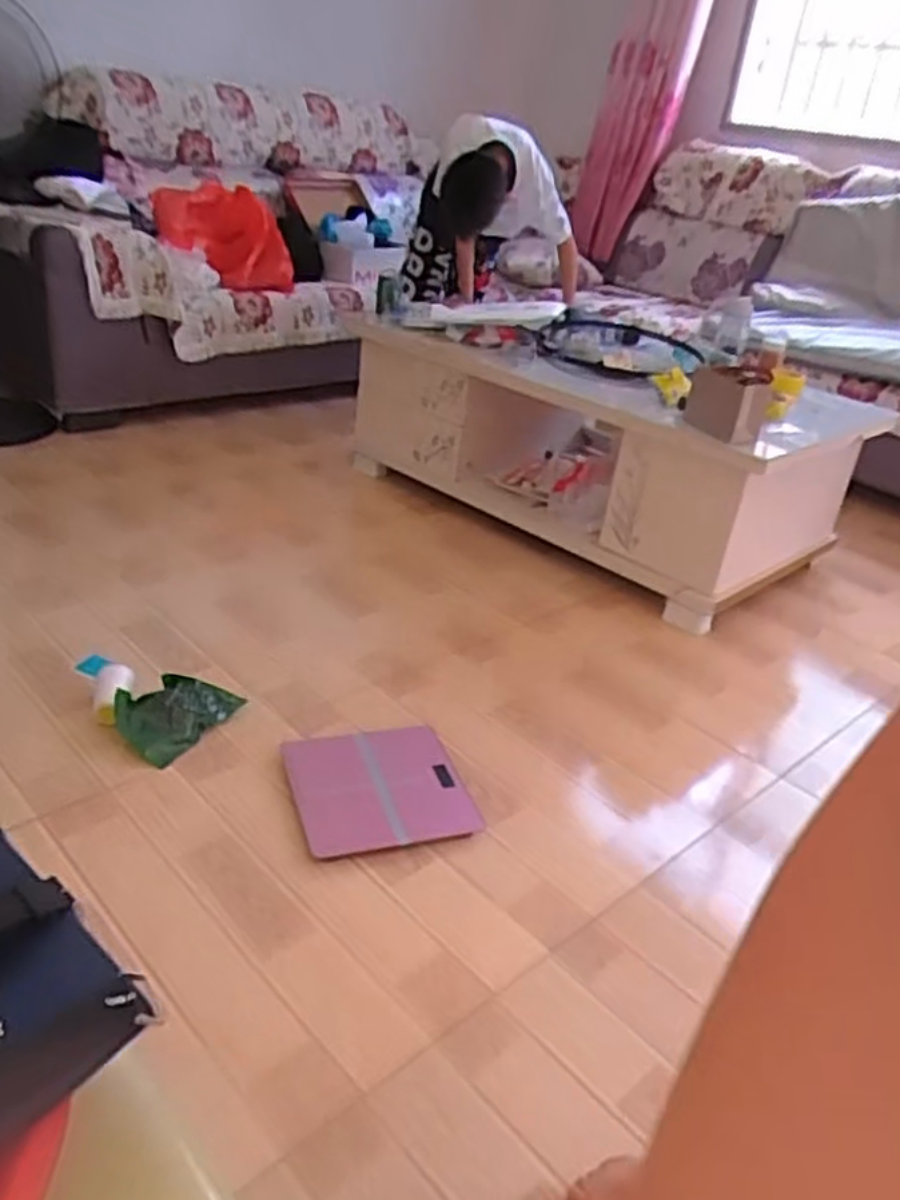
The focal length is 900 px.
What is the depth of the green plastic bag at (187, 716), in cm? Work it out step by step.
Edges: (137, 757), (226, 689)
True size ~ 17.9 cm
Apparent size = sqrt((226 - 137)**2 + (757 - 689)**2) = 112 px
Distance = focal length * true size / apparent size = 900 * 17.9 / 112 = 143.8 cm
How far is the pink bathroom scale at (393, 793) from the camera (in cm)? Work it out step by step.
Edges: (293, 805), (458, 776)
True size ~ 25.1 cm
Apparent size = sqrt((458 - 293)**2 + (805 - 776)**2) = 168 px
Distance = focal length * true size / apparent size = 900 * 25.1 / 168 = 134.5 cm
